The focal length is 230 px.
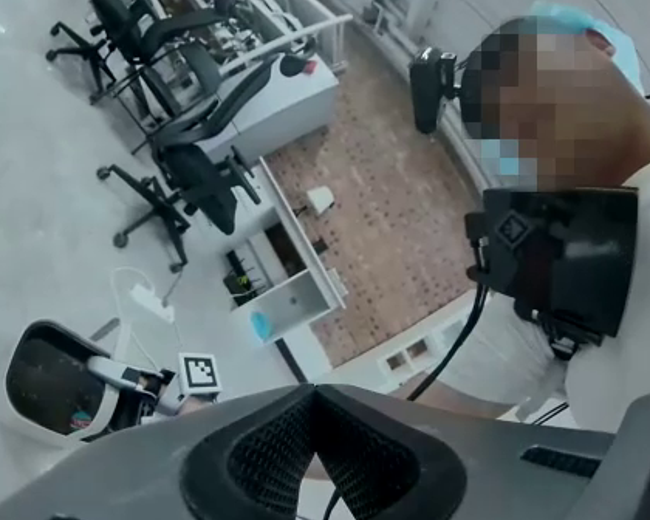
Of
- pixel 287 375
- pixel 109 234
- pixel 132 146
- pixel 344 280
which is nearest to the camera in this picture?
pixel 109 234

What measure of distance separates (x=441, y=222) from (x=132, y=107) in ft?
9.78

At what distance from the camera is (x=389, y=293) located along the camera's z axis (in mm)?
2128

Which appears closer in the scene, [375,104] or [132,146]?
[132,146]

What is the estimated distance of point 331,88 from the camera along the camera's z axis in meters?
1.57

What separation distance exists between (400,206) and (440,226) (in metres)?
0.44

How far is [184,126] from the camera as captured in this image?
86.5 centimetres

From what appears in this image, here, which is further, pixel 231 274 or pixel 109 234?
pixel 231 274

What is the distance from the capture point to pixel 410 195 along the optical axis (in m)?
2.15

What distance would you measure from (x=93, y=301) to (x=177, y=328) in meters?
0.41

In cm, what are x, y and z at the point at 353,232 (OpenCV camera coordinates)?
(26.3, -24.9, 213.3)

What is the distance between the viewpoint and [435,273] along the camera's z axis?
2140mm

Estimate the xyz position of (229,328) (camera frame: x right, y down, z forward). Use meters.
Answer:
(-0.608, 0.442, 1.384)

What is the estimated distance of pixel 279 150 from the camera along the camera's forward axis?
7.015 feet

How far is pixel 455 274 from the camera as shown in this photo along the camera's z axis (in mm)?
2143

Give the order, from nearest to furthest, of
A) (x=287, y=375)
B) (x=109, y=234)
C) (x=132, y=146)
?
(x=109, y=234)
(x=132, y=146)
(x=287, y=375)

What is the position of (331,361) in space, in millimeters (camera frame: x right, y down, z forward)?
(74, 959, 2093)

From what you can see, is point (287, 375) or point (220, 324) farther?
point (287, 375)

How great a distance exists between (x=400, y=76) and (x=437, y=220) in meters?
1.66

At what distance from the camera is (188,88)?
153.0cm

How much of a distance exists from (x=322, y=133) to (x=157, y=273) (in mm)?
1927

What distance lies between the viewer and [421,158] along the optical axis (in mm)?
2162

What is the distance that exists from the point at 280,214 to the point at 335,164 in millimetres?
908
